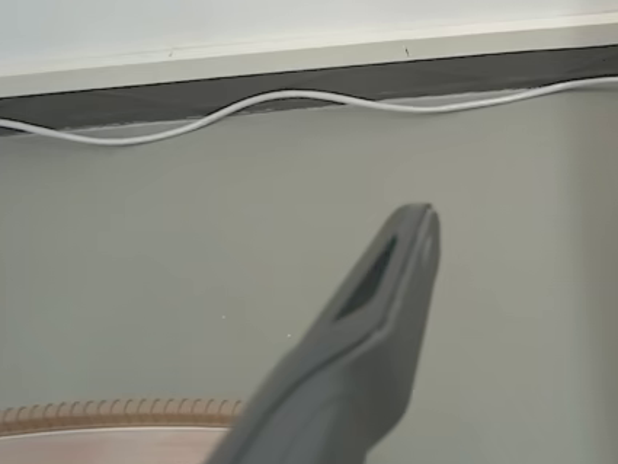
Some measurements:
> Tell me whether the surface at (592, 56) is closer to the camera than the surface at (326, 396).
Nope
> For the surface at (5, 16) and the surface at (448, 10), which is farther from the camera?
The surface at (5, 16)
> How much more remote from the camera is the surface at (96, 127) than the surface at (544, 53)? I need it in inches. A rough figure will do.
About 5 in
